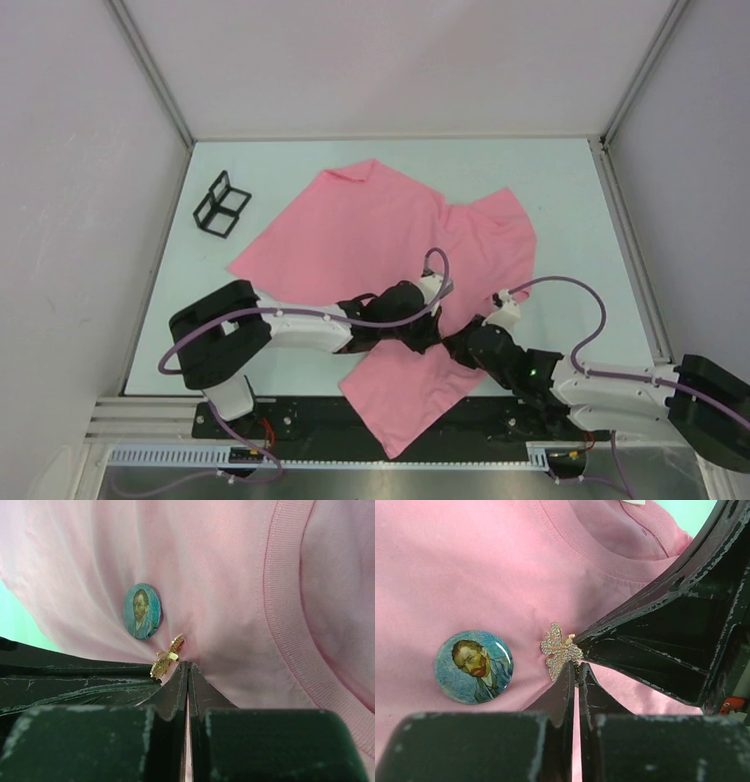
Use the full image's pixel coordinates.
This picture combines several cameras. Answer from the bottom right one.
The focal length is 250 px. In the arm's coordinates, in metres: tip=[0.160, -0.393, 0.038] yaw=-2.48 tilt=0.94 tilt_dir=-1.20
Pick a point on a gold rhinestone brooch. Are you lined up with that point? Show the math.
Gold rhinestone brooch: pixel (558, 649)
Going straight down, the gripper lands at: (564, 665)
Gap right in the picture ≈ -0.006 m
Gap up in the picture ≈ 0.012 m
Picture right, in the arm's axes = (cos(yaw), sin(yaw)) = (cos(-2.48), sin(-2.48)) = (-0.789, -0.614)
Picture up, in the arm's axes = (-sin(yaw), cos(yaw)) = (0.614, -0.789)
Move = gap right × picture right + gap up × picture up = -0.006 × (-0.789, -0.614) + 0.012 × (0.614, -0.789) = (0.012, -0.006) m
Target = tip + move = (0.160, -0.393) + (0.012, -0.006) = (0.172, -0.399) m
Distance to move = √(0.012² + (-0.006)²) = 0.013 m
Lined up (within 0.02 m)? 0.013 < 0.02, so yes
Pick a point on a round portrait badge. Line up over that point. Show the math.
Round portrait badge: pixel (473, 666)
Going straight down, the gripper lands at: (564, 665)
Gap right in the picture ≈ -0.057 m
Gap up in the picture ≈ 0.002 m
Picture right, in the arm's axes = (cos(yaw), sin(yaw)) = (cos(-2.48), sin(-2.48)) = (-0.789, -0.614)
Picture up, in the arm's axes = (-sin(yaw), cos(yaw)) = (0.614, -0.789)
Move = gap right × picture right + gap up × picture up = -0.057 × (-0.789, -0.614) + 0.002 × (0.614, -0.789) = (0.046, 0.033) m
Target = tip + move = (0.160, -0.393) + (0.046, 0.033) = (0.206, -0.360) m
Distance to move = √(0.046² + 0.033²) = 0.057 m
Lined up before moving (within 0.02 m)? 0.057 ≥ 0.02, so no
